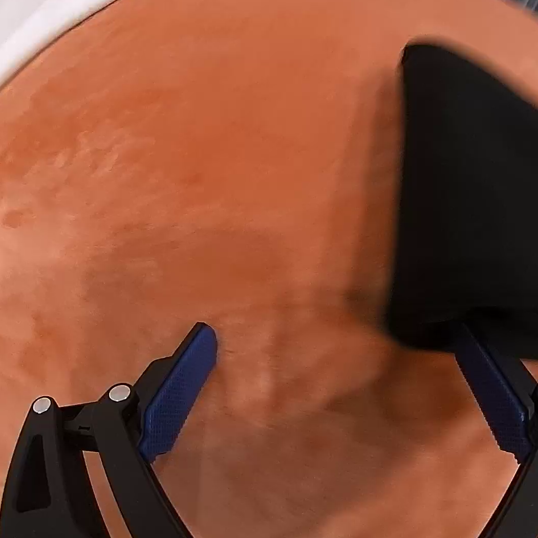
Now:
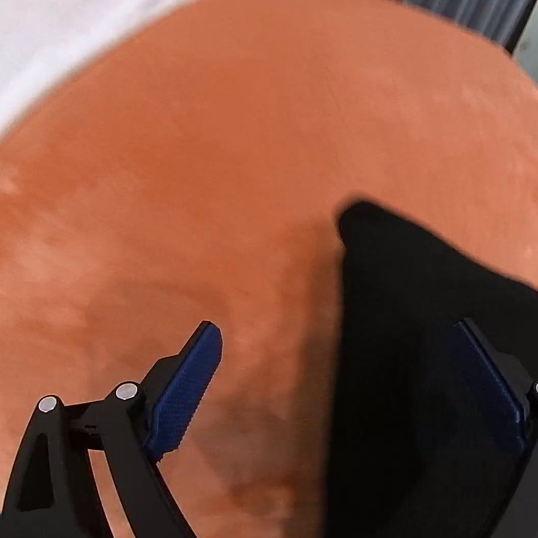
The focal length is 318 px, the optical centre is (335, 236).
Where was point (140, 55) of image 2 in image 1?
[152, 3]
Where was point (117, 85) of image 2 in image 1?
[122, 33]
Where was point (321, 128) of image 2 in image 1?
[361, 80]
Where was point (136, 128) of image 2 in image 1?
[135, 76]
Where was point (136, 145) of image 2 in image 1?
[133, 95]
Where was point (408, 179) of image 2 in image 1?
hidden
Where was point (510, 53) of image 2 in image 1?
out of view
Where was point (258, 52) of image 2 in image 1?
out of view
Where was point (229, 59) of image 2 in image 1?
[254, 4]
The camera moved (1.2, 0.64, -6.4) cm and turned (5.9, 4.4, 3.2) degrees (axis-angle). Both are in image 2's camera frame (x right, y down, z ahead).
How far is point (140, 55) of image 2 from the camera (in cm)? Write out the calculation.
Match in image 1: (152, 3)
Lens distortion: too large to triangulate
Estimated depth ≈ 37.6 cm
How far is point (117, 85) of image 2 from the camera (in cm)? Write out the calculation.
Match in image 1: (122, 33)
Lens distortion: too large to triangulate
Estimated depth ≈ 31.8 cm
